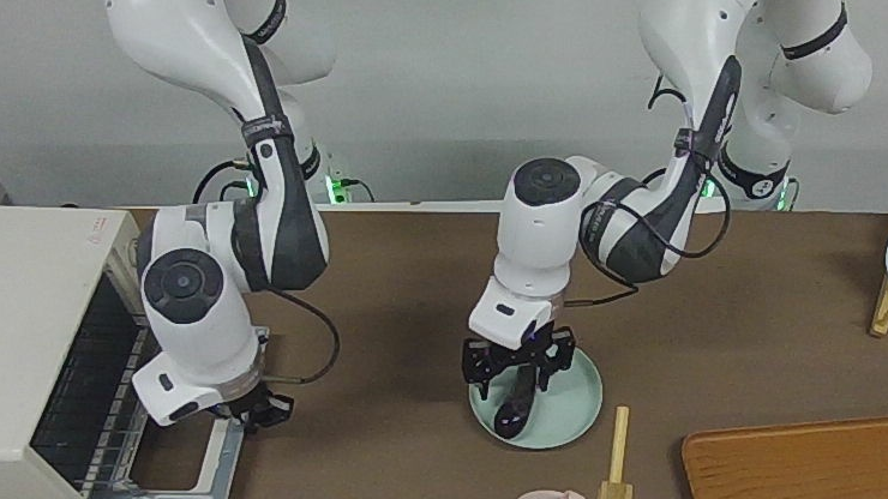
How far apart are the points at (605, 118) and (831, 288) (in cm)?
88.7
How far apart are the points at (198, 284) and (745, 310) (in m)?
0.791
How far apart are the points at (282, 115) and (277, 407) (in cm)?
34.1
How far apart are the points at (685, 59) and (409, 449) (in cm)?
58.0
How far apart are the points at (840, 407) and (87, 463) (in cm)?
99.7
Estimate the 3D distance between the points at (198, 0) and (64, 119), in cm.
133.1
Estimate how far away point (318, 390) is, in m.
1.033
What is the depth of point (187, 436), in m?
0.986
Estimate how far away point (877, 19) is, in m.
1.654
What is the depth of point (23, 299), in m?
0.858
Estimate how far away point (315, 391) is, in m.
1.031
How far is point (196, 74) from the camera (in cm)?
72.3
